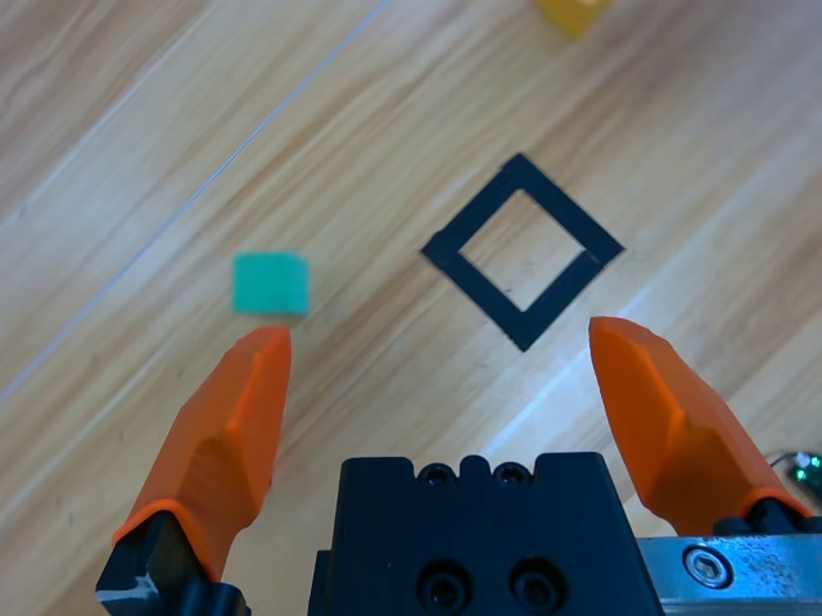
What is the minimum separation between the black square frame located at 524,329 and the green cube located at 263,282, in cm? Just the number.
8.1

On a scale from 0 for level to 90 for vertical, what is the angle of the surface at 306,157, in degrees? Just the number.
0

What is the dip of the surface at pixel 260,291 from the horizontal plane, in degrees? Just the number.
1

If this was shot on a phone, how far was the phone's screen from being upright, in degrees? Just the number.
83

